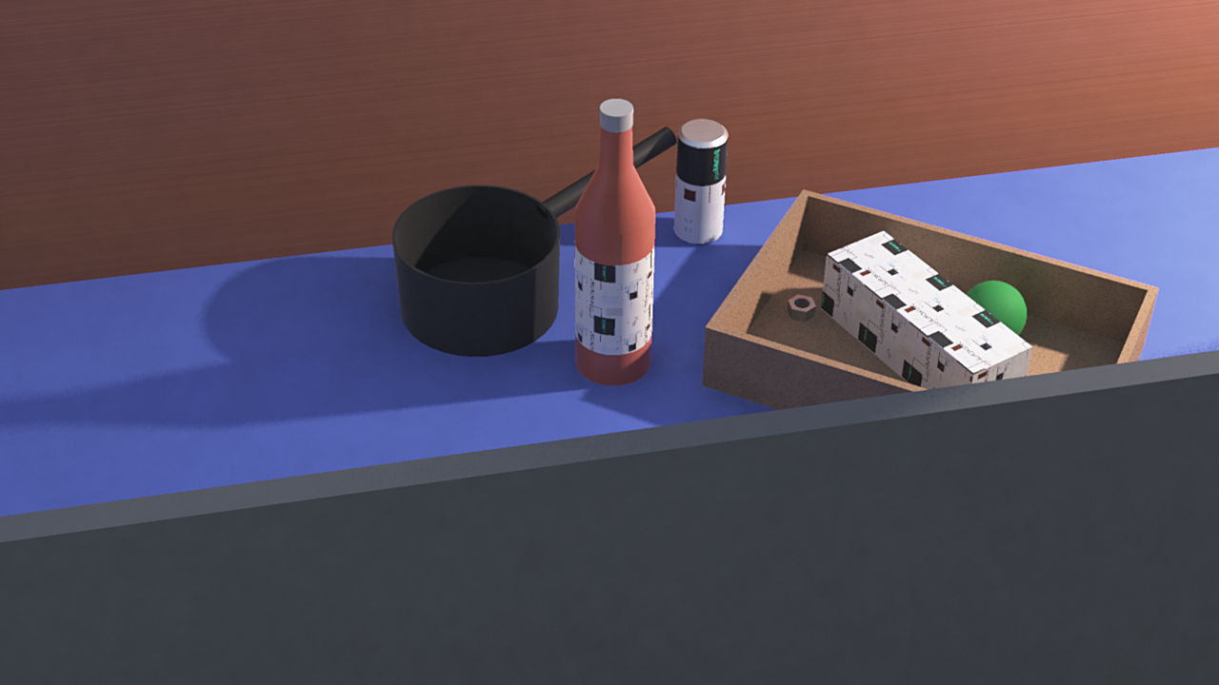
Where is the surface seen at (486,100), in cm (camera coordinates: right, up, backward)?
(-14.0, 27.4, -210.4)

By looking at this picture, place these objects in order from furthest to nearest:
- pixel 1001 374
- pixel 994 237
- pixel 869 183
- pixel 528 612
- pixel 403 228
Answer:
pixel 869 183 > pixel 994 237 > pixel 403 228 > pixel 1001 374 > pixel 528 612

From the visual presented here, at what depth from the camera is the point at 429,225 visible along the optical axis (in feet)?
6.395

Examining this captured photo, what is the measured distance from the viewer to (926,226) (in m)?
1.930

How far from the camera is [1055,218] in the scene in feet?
6.800

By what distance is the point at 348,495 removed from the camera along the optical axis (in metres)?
1.018

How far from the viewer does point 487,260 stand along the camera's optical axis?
199.6cm

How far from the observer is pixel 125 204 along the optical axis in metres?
2.091

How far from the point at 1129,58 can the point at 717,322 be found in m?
0.768

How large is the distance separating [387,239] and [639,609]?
114.1 cm

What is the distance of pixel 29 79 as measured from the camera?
1.969 metres

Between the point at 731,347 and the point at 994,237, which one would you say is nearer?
the point at 731,347

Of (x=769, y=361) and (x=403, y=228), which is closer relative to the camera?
(x=769, y=361)

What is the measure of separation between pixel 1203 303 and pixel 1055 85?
41.7 centimetres

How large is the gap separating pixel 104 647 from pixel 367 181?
114.5 cm

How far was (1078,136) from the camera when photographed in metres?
2.319

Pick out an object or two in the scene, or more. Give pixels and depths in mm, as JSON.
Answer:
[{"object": "box", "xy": [917, 318], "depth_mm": 1812}, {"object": "nut", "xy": [801, 307], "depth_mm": 1938}]

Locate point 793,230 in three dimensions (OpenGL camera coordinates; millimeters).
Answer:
(194, 118, -1960)
